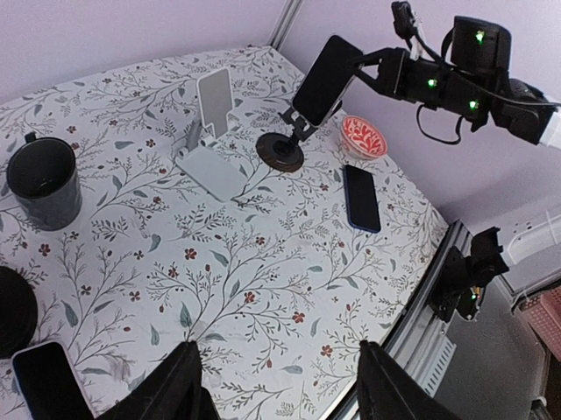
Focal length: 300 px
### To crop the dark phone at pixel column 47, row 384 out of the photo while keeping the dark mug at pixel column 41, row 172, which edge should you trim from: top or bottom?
bottom

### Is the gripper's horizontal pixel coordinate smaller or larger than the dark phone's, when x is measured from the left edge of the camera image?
larger

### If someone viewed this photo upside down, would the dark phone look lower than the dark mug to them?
no

